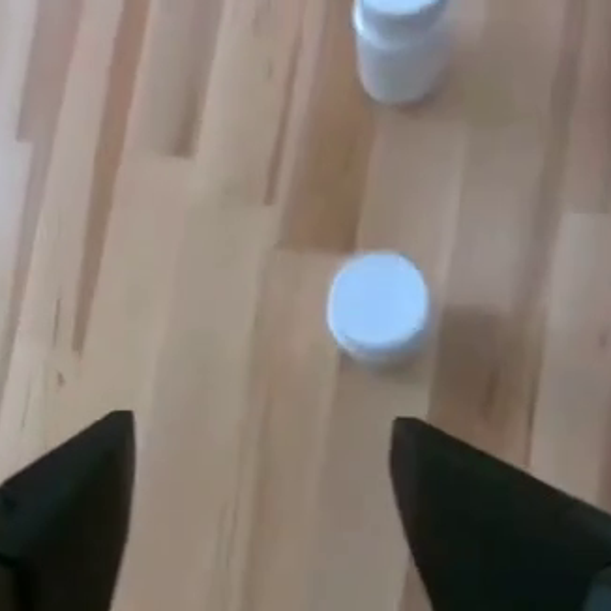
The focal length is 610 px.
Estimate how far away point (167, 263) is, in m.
0.32
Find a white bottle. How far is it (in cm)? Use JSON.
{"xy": [403, 30], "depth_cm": 24.2}
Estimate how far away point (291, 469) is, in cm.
29.1
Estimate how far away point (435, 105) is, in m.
0.29
